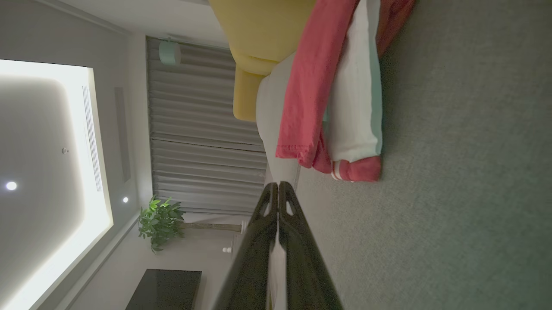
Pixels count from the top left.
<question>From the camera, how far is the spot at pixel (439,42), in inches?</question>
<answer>The spot at pixel (439,42) sits about 5.2 inches away.</answer>
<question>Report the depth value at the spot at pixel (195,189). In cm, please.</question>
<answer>Looks like 399.2 centimeters.</answer>
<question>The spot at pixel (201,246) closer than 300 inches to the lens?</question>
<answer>Yes.</answer>
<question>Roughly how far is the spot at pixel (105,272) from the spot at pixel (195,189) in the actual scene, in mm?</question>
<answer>Estimated: 1791 millimeters.</answer>
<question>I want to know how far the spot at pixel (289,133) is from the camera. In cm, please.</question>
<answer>Roughly 26.0 centimeters.</answer>
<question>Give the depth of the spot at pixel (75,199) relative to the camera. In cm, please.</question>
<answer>It's roughly 254.8 centimeters from the lens.</answer>
